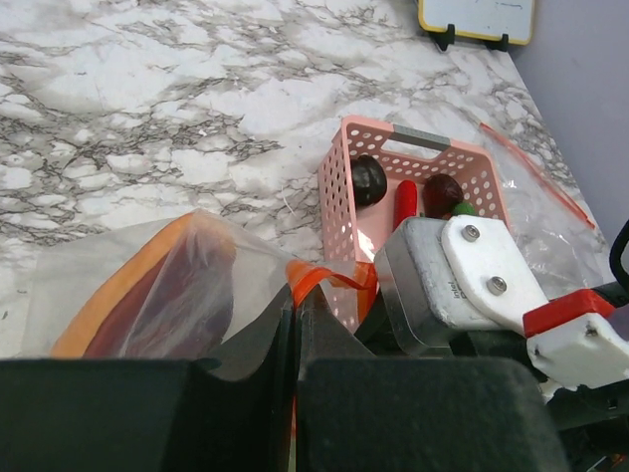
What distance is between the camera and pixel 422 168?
0.482m

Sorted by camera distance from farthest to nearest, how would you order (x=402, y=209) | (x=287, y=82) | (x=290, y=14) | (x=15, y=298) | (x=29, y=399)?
(x=290, y=14) > (x=287, y=82) > (x=402, y=209) > (x=15, y=298) > (x=29, y=399)

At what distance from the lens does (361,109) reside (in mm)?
533

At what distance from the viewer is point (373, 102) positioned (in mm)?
549

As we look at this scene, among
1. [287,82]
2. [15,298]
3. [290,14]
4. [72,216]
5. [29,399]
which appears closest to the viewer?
[29,399]

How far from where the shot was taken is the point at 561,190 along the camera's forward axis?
2.159ft

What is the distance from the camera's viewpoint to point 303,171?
454 millimetres

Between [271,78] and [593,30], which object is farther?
[593,30]

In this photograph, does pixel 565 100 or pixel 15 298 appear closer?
pixel 15 298

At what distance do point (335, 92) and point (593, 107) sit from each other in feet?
1.626

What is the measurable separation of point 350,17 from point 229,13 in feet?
0.653

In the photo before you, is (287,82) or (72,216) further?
(287,82)

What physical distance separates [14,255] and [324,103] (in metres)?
0.372

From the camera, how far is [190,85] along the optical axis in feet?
1.429

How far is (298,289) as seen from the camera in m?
0.124

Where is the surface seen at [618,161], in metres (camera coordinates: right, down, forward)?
(0.524, -0.128, 0.660)

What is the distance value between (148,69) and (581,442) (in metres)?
0.657

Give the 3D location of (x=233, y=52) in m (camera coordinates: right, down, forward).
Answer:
(-0.099, -0.224, 0.479)

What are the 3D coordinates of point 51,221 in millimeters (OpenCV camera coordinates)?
(-222, -12, 329)

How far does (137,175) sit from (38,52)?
15.5cm

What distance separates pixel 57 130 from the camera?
0.359 meters

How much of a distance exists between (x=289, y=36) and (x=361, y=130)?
8.45 inches

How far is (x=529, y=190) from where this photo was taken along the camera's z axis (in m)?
0.620
